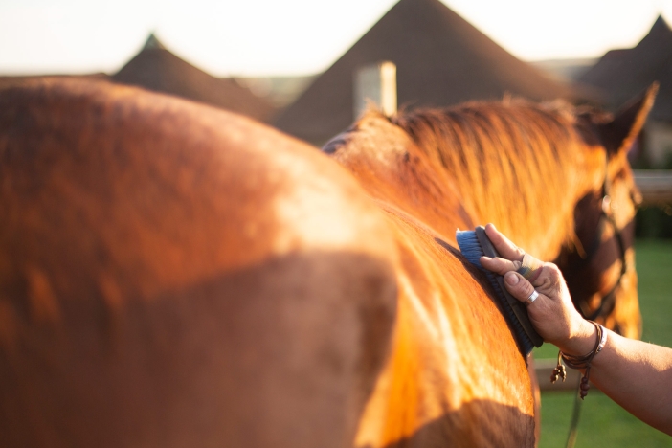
Give the depth of the beaded bracelet relative to the camera. Roughly is fine. Tell me briefly. Answer: About 893 mm from the camera.
How far into the scene is the blue grooming brush, counting from the camera? Roughly is fine. Tell me briefly. Answer: Around 863 mm.
Camera distance of pixel (468, 135)? Roughly is fine. Tell me briefly. Answer: About 1139 mm from the camera.
Please report the distance between the lens and pixel (22, 124). Roughly is fine. Tell me briefly. Answer: Roughly 562 mm from the viewpoint.
What is the distance between the camera and pixel (111, 118)? Roughly is fine. Tell me briefly. Answer: 573 mm from the camera.
Distance between pixel (354, 234) and the blue grooming brush at pixel (502, 296) please
Roughly is fine. Tell me briefly. Answer: Somewhere around 327 mm.
How far does the camera sit from pixel (354, 234)? Roughly is fine. Tell me briefly. Answer: About 591 mm from the camera.
